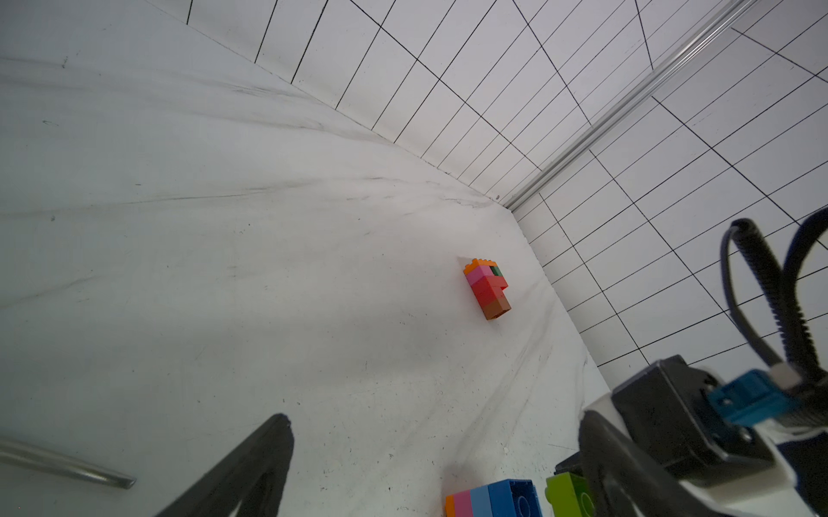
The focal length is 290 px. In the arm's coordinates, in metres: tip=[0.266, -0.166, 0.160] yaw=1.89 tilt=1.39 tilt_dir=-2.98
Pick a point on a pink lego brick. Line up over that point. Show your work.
Pink lego brick: at (481, 272)
Going straight down, the gripper lands at: (261, 507)
Gap right in the picture: about 0.204 m
Gap up in the picture: about 0.298 m
Picture right, in the arm's axes = (cos(yaw), sin(yaw)) = (cos(1.89), sin(1.89)) = (-0.314, 0.949)
Picture up, in the arm's axes = (-sin(yaw), cos(yaw)) = (-0.949, -0.314)
Move = gap right * picture right + gap up * picture up = 0.204 * (-0.314, 0.949) + 0.298 * (-0.949, -0.314) = (-0.347, 0.100) m
Goal = tip + move = (0.266, -0.166) + (-0.347, 0.100) = (-0.081, -0.066) m
Distance to move = sqrt((-0.347)^2 + 0.100^2) = 0.361 m
Lined up before moving (within 0.02 m)? 0.361 >= 0.02, so no
